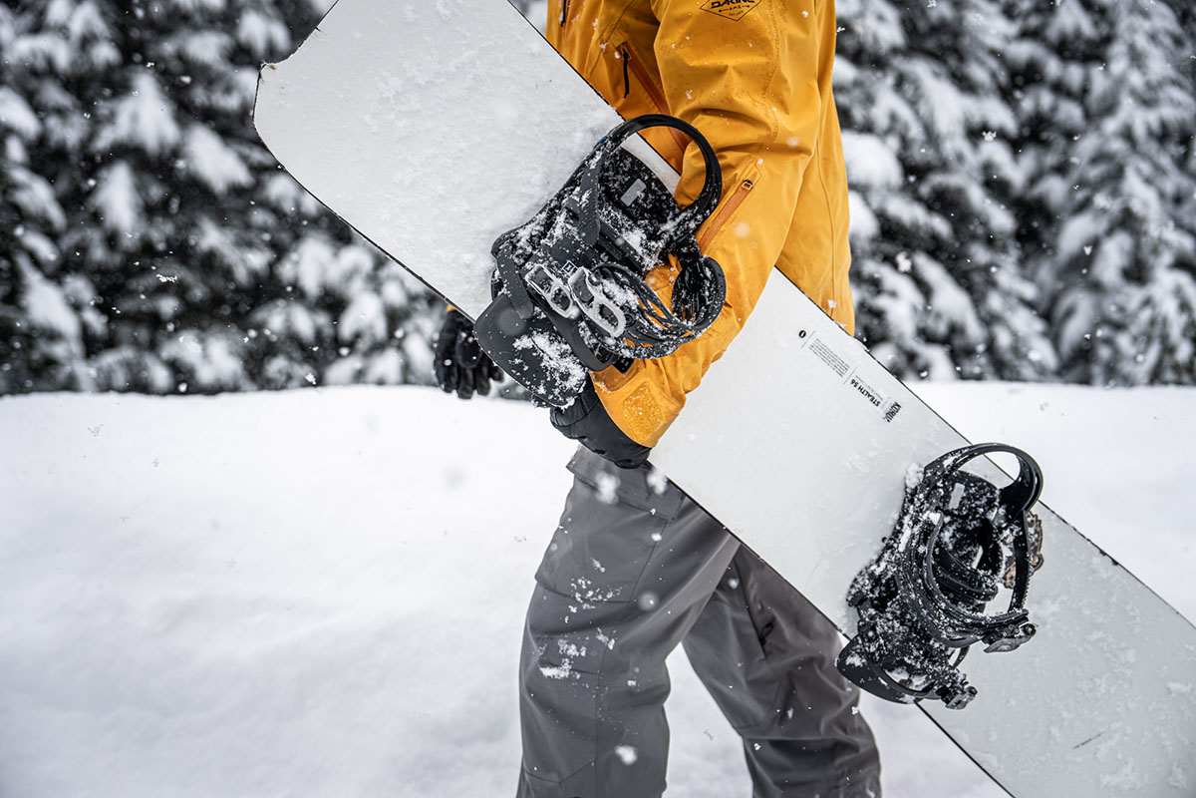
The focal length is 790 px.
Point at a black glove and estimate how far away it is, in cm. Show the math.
Location: (598, 431)
Endpoints: (554, 407), (642, 464)
Span in pixels = √((642 - 554)² + (464 - 407)²) = 105 px
Physical span ≈ 10.5 cm
Distance = focal length × physical span / span in pixels = 790 × 10.5 / 105 = 79.0 cm
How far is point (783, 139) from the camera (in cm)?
76.7
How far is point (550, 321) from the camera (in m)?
0.761
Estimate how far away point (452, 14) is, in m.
0.887
